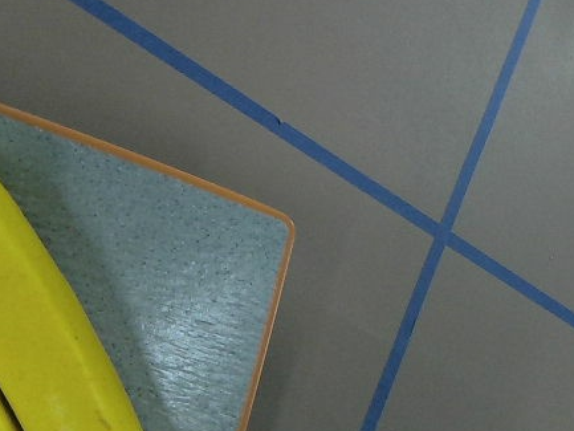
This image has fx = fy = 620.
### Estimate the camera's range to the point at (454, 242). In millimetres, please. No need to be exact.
About 409 millimeters.

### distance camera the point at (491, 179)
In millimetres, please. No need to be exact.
About 426 millimeters.

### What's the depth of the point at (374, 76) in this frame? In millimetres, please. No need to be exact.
About 394 millimeters.

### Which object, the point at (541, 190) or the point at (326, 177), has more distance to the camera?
The point at (541, 190).

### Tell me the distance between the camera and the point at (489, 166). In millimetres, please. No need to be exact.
About 427 millimeters.

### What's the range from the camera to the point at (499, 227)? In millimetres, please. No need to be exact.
About 426 millimeters.

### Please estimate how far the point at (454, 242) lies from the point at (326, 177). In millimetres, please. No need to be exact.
About 104 millimeters.

